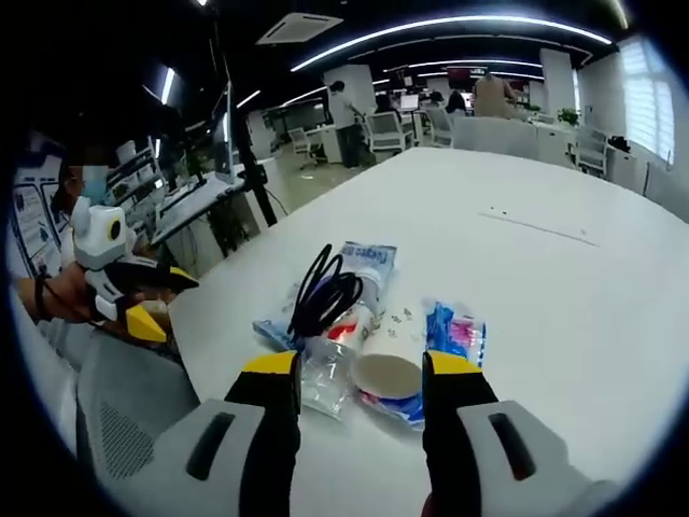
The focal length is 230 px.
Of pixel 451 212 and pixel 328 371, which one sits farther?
pixel 451 212

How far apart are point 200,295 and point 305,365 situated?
1.043ft

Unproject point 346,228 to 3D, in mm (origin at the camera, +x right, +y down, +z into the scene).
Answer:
(-19, -50, 477)

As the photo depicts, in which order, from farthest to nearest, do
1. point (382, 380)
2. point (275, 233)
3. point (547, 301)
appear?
1. point (275, 233)
2. point (547, 301)
3. point (382, 380)

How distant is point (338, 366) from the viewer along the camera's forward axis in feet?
0.608

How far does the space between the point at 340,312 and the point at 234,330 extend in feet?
0.669

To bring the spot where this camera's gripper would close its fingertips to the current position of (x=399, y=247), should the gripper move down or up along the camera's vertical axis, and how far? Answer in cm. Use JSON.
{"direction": "up", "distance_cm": 6.4}

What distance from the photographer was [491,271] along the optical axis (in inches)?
11.45

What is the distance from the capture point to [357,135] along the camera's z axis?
3.339 meters

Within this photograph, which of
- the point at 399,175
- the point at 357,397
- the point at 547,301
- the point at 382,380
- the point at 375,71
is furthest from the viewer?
the point at 375,71

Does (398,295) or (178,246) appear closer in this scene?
(398,295)

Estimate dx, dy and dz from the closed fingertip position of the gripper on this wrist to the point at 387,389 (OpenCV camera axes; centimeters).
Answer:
(1.7, 6.5, 4.5)

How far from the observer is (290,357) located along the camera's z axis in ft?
0.315

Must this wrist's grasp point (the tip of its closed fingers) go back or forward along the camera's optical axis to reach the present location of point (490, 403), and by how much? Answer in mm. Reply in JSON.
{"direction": "back", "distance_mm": 74}

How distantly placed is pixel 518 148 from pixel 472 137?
0.791 feet

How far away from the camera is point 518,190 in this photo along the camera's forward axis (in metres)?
0.482

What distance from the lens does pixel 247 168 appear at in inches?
22.20

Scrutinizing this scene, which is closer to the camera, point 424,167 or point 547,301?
point 547,301

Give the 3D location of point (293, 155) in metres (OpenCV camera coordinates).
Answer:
(-1.330, -2.085, 4.464)

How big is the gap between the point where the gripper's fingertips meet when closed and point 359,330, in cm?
8.2

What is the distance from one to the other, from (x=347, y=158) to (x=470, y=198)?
3.422 meters

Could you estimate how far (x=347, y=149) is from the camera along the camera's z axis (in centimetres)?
348.8

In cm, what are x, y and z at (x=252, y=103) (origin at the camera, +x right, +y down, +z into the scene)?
(-237.1, -343.1, 403.9)

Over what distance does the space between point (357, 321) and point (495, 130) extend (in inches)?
43.47

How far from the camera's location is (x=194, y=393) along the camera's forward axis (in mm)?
220

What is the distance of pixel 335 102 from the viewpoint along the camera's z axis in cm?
309.1

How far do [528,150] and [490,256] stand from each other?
2.848ft
